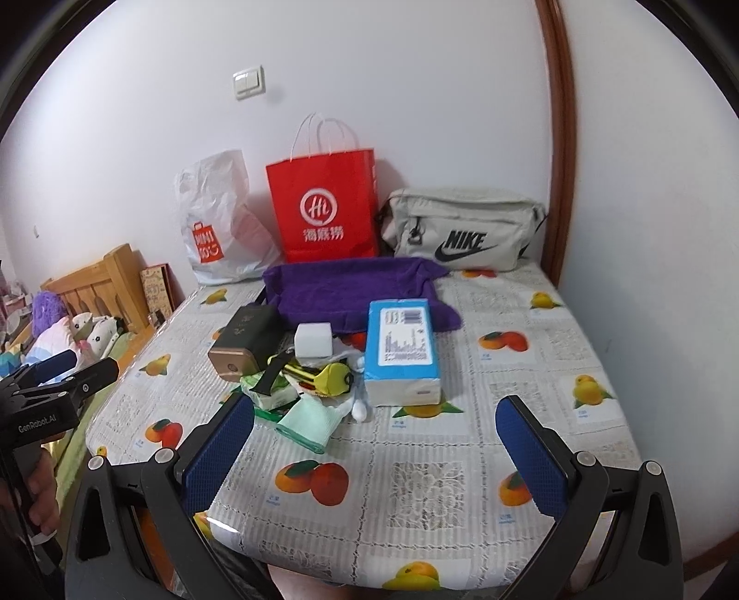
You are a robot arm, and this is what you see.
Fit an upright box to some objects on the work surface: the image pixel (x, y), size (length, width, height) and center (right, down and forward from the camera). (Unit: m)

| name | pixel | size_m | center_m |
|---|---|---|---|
| blue and white box | [402, 368] | [0.148, 0.089, 0.060] | [0.042, 0.072, 0.383] |

